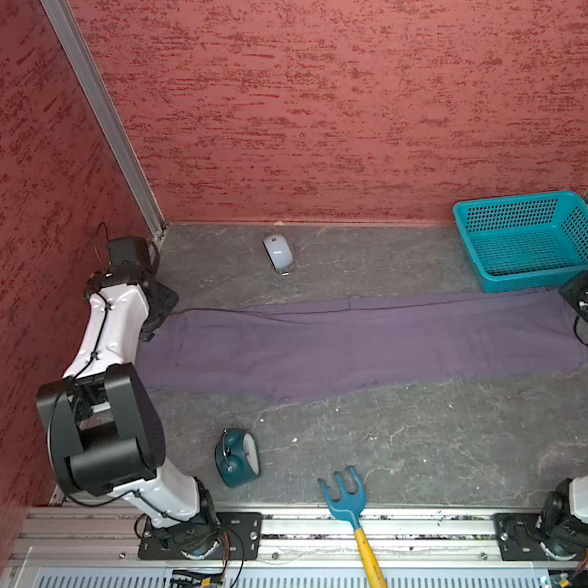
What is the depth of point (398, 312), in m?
1.061
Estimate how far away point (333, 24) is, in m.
0.845
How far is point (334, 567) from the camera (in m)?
0.729
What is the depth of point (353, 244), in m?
1.206
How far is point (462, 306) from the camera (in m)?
1.072
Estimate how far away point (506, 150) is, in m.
1.083
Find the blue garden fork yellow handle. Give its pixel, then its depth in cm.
(350, 507), 76.6 cm
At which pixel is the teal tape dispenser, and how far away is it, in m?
(238, 461), 0.764 m
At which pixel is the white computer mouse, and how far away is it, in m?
(276, 245), 1.080 m
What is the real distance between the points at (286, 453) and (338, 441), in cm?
10.3
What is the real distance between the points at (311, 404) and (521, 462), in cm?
42.4
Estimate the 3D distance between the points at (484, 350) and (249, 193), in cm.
72.6
